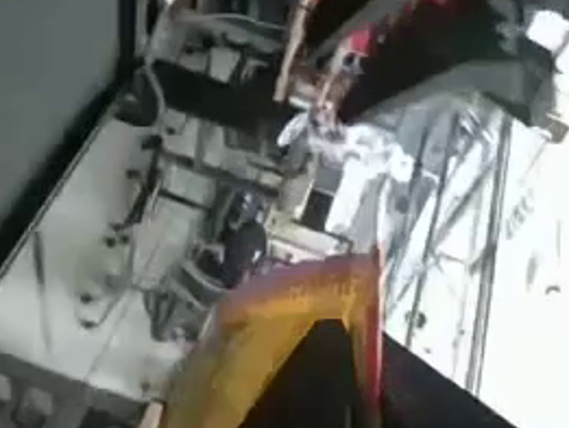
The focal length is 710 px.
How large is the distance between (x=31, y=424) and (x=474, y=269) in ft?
7.901

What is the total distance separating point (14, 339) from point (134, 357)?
137.6cm

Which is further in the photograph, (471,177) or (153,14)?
(471,177)

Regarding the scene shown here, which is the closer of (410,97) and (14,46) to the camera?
(410,97)

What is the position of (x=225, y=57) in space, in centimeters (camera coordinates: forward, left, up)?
(424.3, 35.1, 92.8)

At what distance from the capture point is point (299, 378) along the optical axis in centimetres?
8.3

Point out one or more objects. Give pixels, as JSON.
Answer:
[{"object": "yellow packet", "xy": [273, 343]}]

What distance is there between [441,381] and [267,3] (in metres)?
4.112

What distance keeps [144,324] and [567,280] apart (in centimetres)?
268.7

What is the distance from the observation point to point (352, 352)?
3.61 inches

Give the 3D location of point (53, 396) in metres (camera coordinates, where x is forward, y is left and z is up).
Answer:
(2.930, 0.963, -0.759)

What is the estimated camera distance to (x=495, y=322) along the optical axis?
3.772 m

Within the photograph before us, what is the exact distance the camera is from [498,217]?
3.924m

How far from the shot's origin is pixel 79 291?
420.1 centimetres

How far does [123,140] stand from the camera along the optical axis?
396.2 cm

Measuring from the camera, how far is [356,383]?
8.5 cm

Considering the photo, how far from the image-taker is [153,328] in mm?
4813

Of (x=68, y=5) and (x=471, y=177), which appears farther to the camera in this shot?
(x=471, y=177)
